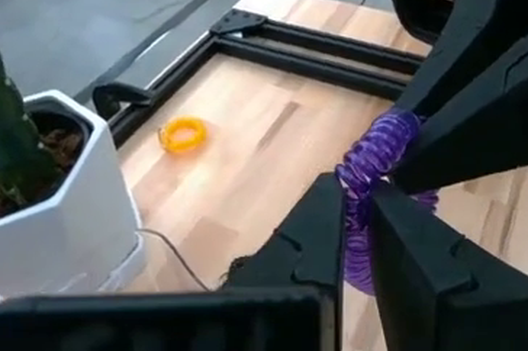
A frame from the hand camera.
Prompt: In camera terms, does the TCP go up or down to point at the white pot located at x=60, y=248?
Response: down

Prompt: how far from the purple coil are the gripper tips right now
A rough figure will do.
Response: 1 cm

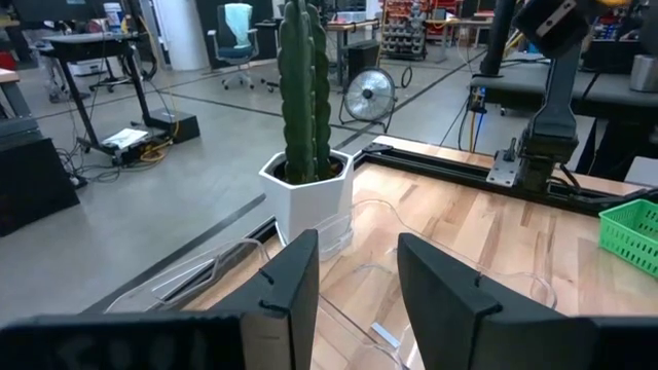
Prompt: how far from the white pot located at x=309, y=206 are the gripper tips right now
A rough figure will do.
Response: 36 cm

